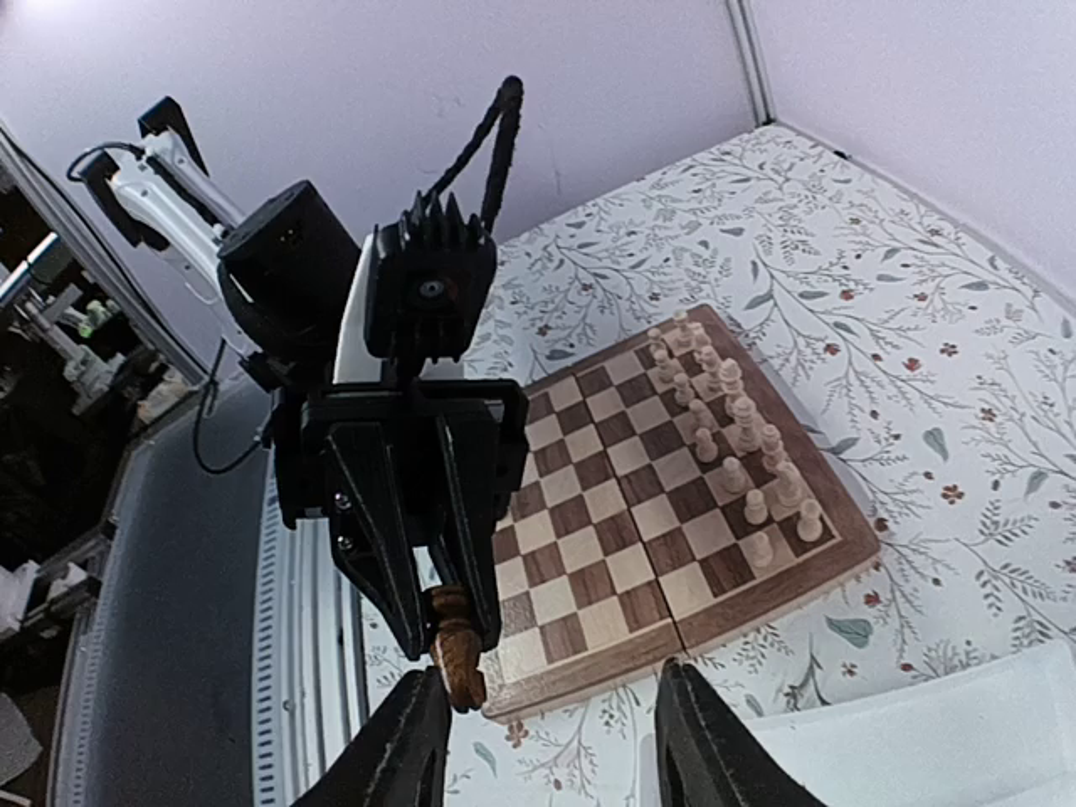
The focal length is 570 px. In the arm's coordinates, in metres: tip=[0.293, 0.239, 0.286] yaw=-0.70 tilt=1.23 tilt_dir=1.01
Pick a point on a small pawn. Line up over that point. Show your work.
Small pawn: pixel (809, 528)
Where the gripper would land: (719, 784)
Offset right in the image ≈ 0.087 m
Offset up in the image ≈ 0.145 m
Image right, in the arm's axes = (cos(yaw), sin(yaw)) = (cos(-0.70), sin(-0.70)) = (0.765, -0.644)
Image up, in the arm's axes = (-sin(yaw), cos(yaw)) = (0.644, 0.765)
Move = offset right * image right + offset up * image up = 0.087 * (0.765, -0.644) + 0.145 * (0.644, 0.765) = (0.160, 0.055) m
Goal = tip + move = (0.293, 0.239) + (0.160, 0.055) = (0.453, 0.294) m
Distance to move = sqrt(0.160^2 + 0.055^2) = 0.169 m
Lined up to begin with (within 0.02 m)? 0.169 >= 0.02, so no
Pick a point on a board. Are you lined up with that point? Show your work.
Board: pixel (626, 572)
Where the gripper would land: (719, 784)
Offset right in the image ≈ -0.040 m
Offset up in the image ≈ 0.150 m
Image right, in the arm's axes = (cos(yaw), sin(yaw)) = (cos(-0.70), sin(-0.70)) = (0.765, -0.644)
Image up, in the arm's axes = (-sin(yaw), cos(yaw)) = (0.644, 0.765)
Move = offset right * image right + offset up * image up = -0.040 * (0.765, -0.644) + 0.150 * (0.644, 0.765) = (0.066, 0.141) m
Goal = tip + move = (0.293, 0.239) + (0.066, 0.141) = (0.359, 0.380) m
Distance to move = sqrt(0.066^2 + 0.141^2) = 0.156 m
Lined up (within 0.02 m)? 0.156 >= 0.02, so no
